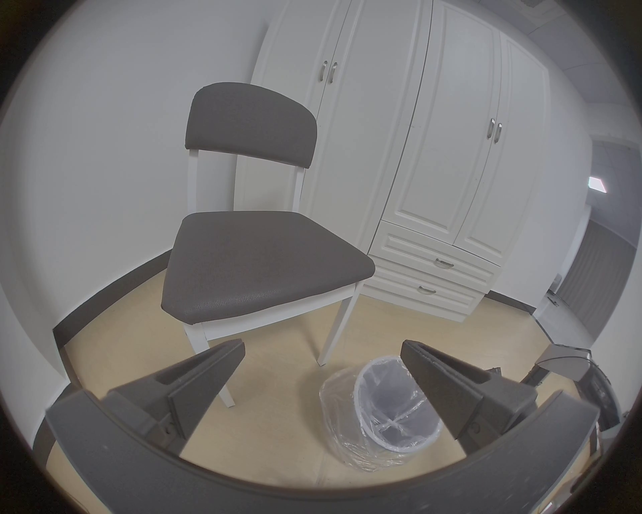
Is it the surface at (306, 291) or the surface at (400, 294) that's farther from the camera?
the surface at (400, 294)

Along the viewing direction, how far away is the surface at (329, 234)?
0.454 metres

Give me the depth of the surface at (191, 249).
0.252 metres

